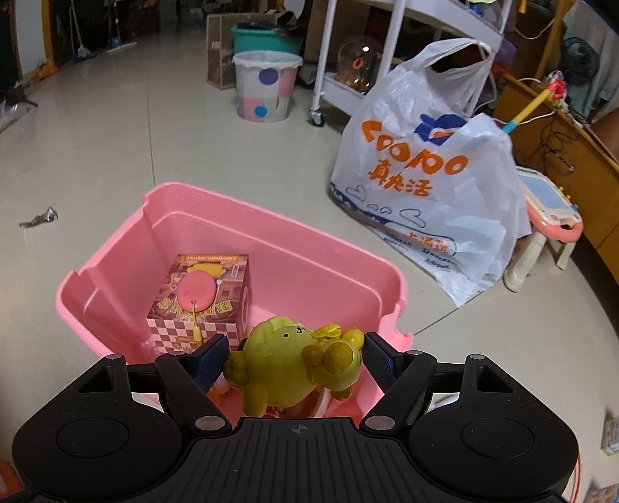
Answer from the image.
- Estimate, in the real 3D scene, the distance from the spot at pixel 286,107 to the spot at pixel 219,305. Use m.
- Approximately 0.680 meters
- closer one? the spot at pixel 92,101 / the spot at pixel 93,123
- The spot at pixel 93,123
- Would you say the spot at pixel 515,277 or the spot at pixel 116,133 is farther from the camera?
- The spot at pixel 116,133
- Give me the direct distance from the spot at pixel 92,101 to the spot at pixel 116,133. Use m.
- Approximately 0.484 meters
